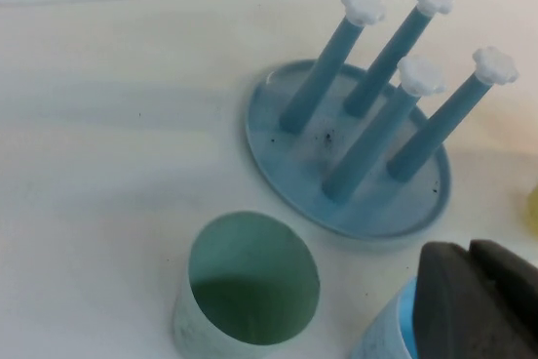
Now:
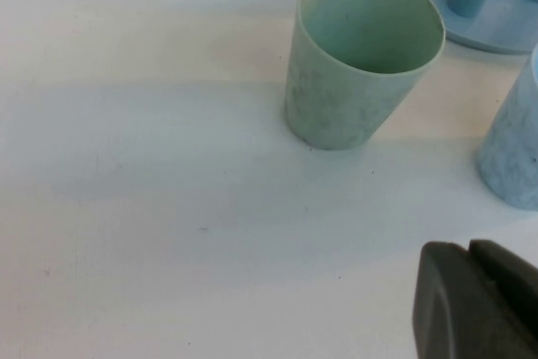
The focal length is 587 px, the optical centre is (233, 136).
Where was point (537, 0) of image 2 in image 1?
[398, 178]
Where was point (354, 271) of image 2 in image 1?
out of view
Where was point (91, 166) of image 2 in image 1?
out of view
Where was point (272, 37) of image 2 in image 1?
[160, 235]
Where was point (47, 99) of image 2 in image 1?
out of view
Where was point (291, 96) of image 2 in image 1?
[180, 329]
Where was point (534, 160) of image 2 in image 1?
out of view
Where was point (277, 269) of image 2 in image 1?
out of view
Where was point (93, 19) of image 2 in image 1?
out of view
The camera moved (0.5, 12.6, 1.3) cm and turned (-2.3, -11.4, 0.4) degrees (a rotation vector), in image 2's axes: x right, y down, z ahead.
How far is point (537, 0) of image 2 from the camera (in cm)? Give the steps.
In image 1: (398, 178)
Lens distortion: small
With the camera's turn undone = (398, 178) rotated by (2.3, 11.4, -0.4) degrees = (533, 155)
Disparity in y = 155 − 0 = 155 px
Pixels from centre = 155 − 136 = 19 px
Depth = (focal length × move down − pixels from centre × move ahead) / disparity = (587 × 12.6 − 19 × 1.3) / 155 = (7396.2 − 24.7) / 155 = 7371.5 / 155 = 47.6 cm
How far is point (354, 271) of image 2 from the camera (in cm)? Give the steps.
In image 1: out of view, so can't triangulate
Depth by eye ≈ 32.2 cm
